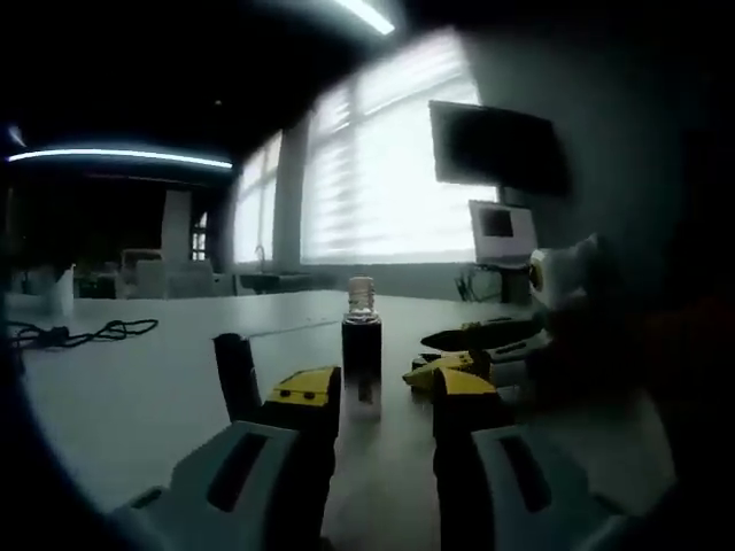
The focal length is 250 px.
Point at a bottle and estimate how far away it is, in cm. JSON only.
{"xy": [361, 324], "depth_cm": 16.5}
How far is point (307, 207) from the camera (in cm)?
209.3
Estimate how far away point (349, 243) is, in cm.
174.1
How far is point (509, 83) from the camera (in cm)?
87.9
